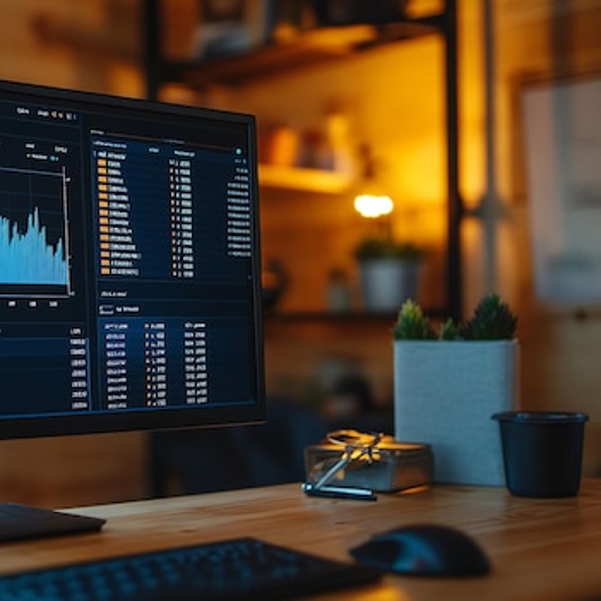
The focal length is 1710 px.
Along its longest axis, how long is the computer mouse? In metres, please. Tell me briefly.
Maybe 0.11 m.
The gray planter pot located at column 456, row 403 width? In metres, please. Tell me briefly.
Best guess: 0.13 m.
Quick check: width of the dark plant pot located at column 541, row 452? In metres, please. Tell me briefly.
Probably around 0.09 m.
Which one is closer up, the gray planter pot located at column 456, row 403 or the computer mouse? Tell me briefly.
The closer one is the computer mouse.
